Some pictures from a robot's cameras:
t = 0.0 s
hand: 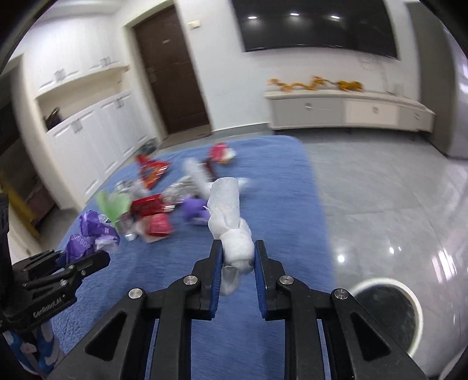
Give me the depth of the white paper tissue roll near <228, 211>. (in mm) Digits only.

125

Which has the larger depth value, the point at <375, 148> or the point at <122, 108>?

point at <122, 108>

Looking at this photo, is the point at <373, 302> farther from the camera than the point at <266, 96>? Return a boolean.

false

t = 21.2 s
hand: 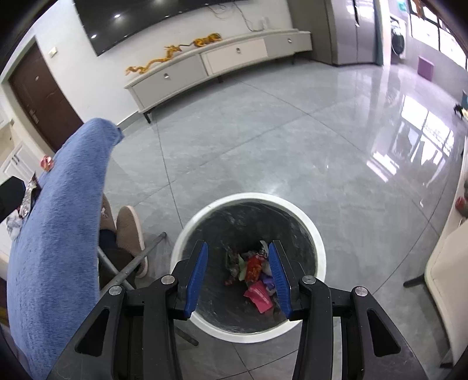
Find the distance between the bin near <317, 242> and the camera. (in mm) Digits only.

237

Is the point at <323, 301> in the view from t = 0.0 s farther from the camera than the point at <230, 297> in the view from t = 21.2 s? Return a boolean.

false

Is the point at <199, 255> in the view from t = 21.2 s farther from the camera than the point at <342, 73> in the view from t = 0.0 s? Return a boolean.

false

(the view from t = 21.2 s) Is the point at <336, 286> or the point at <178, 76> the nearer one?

point at <336, 286>

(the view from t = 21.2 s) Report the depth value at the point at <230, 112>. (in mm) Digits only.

1016

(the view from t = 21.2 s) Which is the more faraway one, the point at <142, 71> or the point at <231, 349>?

point at <142, 71>

